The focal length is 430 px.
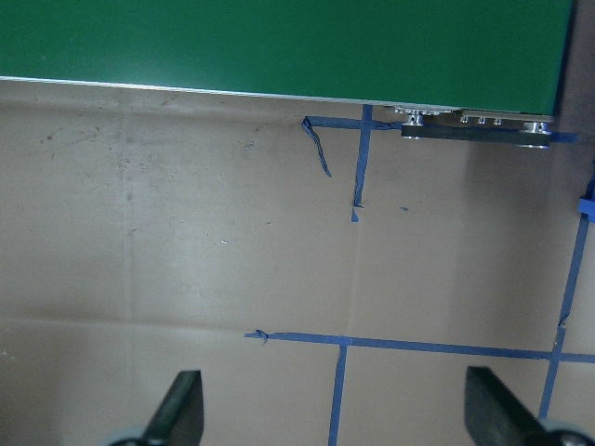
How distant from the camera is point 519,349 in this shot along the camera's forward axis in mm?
485

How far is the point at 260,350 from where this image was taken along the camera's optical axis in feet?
1.627

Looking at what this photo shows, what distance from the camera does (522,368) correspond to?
19.27 inches

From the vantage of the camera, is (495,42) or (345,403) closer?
(495,42)

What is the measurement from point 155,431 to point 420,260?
15.55 inches

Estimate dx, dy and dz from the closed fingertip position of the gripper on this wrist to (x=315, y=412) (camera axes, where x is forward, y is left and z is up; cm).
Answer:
(35.0, -0.7, -16.6)

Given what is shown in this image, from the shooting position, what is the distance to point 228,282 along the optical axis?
1.575 ft

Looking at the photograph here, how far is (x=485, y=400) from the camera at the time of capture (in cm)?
12.9

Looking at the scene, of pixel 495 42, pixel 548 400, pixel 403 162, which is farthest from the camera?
pixel 548 400

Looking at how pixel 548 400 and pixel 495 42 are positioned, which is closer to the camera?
pixel 495 42

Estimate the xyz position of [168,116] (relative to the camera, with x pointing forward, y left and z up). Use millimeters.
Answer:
(444, 134, 109)

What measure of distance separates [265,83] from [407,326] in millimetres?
302

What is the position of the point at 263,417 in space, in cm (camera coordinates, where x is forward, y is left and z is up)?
(51.4, 4.3, -23.2)

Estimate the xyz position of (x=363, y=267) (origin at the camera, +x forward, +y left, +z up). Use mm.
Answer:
(471, -70, -48)

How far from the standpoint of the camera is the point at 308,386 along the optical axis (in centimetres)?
50.3

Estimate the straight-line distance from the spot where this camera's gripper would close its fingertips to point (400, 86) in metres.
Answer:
0.275

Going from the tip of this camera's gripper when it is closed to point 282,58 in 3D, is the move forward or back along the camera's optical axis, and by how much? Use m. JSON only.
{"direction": "forward", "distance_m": 0.201}

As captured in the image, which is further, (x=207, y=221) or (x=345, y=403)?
(x=345, y=403)

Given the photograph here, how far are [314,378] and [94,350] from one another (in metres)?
0.259

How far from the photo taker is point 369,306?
480mm

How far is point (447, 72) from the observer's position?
1.178 feet

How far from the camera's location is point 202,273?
47.9 centimetres

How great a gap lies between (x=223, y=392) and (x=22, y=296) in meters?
0.255

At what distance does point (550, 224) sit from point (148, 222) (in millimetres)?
429

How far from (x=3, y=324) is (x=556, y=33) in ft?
2.087

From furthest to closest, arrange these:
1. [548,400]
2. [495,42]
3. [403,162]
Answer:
[548,400]
[403,162]
[495,42]

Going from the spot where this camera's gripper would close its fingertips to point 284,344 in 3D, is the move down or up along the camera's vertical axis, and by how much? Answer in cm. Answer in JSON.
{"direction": "down", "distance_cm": 8.1}
